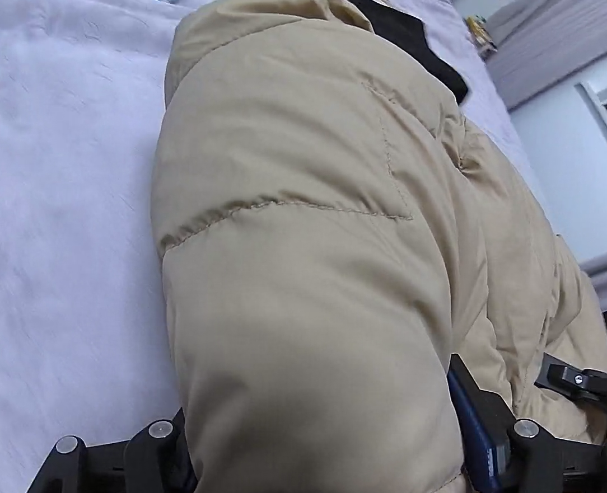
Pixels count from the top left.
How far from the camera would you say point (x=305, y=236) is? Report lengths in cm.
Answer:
7.2
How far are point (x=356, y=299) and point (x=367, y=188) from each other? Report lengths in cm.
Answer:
2.7
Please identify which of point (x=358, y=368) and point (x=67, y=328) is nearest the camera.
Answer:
point (x=358, y=368)
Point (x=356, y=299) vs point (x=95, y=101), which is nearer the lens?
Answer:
point (x=356, y=299)
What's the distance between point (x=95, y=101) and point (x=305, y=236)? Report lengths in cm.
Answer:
28.8
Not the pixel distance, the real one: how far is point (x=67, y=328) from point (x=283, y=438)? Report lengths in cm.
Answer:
19.1
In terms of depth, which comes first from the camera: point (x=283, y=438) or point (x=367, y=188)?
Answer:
point (x=283, y=438)
